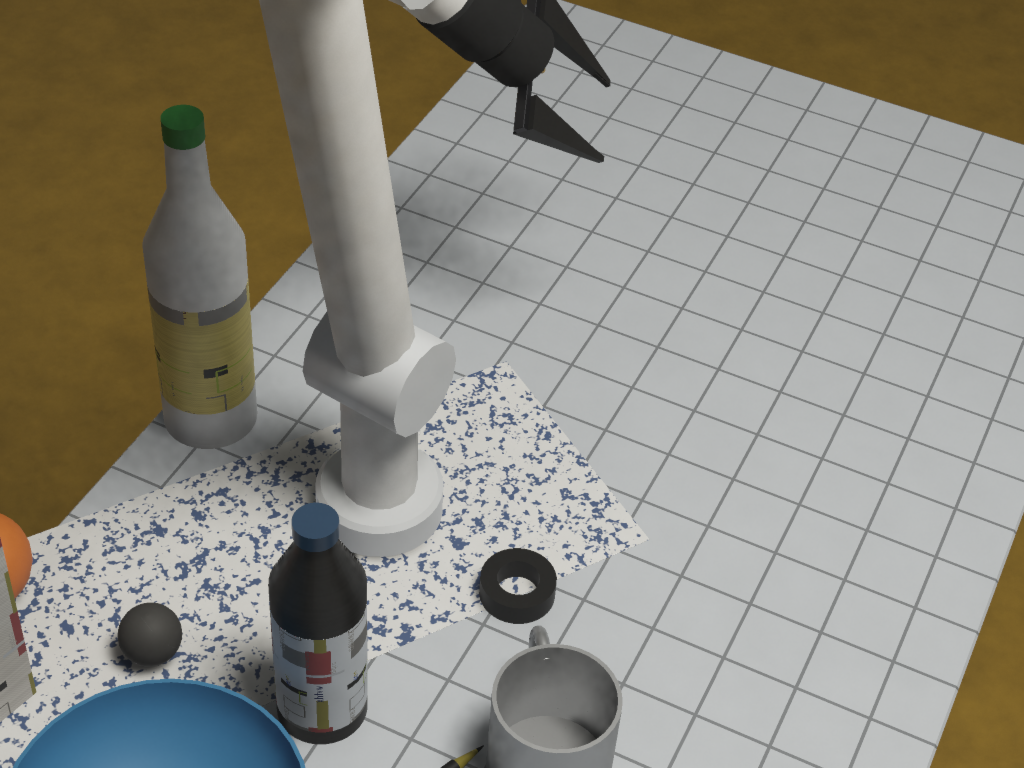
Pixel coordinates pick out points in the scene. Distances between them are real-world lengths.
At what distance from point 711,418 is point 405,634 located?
1.114 feet

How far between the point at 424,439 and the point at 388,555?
5.09 inches

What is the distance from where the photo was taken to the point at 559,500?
4.597ft

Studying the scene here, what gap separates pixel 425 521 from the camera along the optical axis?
1.341 meters

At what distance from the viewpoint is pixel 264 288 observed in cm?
251.2

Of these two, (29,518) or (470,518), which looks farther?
(29,518)

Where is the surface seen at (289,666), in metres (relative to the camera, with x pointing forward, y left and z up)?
(1.173, 0.148, -0.188)

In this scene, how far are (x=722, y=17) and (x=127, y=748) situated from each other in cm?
216.3

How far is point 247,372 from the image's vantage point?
1391mm

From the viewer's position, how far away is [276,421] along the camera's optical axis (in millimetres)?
1445

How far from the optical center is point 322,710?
3.937 ft

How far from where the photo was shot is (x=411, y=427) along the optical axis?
1.263 m

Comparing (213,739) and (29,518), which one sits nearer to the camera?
(213,739)

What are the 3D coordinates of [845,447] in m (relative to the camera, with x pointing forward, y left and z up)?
(1.460, -0.276, -0.053)

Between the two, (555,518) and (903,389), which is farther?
(903,389)

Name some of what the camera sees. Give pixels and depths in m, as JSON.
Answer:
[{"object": "mug", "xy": [553, 709], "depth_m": 1.246}, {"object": "ball", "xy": [149, 634], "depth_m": 1.238}]

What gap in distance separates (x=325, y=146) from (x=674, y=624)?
482mm

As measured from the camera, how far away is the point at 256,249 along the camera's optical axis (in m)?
2.570
